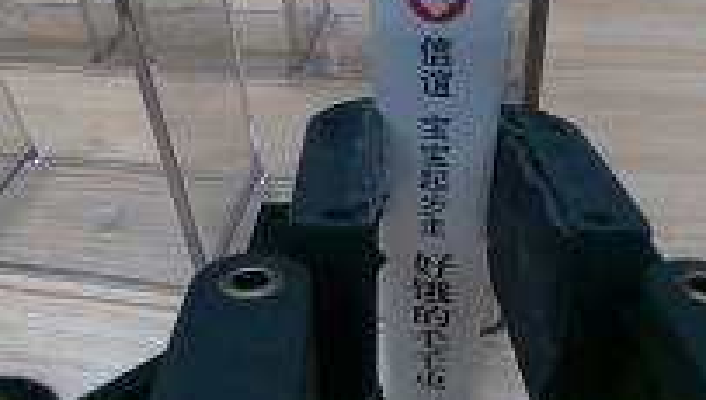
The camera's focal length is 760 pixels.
Which one is closer up, the surface at (446,161) or the surface at (627,67)?
Answer:
Comparing the surface at (446,161) and the surface at (627,67), the smaller distance from the camera belongs to the surface at (446,161).
Judging by depth only, is the surface at (335,182) nearer to the viewer than the surface at (485,259)?
Answer:
yes
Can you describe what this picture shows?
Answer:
A dark robotic gripper holds a thin white book by its spine, with clear plastic holders on a light wood-grain surface behind it.
Tell me the distance from the viewpoint to the thin white book at (436,126). In centimetres, please.
Answer:
The distance from the camera to the thin white book at (436,126) is 9.3 centimeters.
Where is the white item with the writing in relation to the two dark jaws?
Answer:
It is between the two dark jaws.
What is the Euclidean distance between the surface at (446,161) and the thin white book at (436,126)? In centimetres, please.
Answer:
The vector from the surface at (446,161) to the thin white book at (436,126) has a length of 0.5 centimeters.
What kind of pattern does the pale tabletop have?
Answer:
Light wood grain
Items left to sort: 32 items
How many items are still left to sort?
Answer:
There are 32 items left to sort.
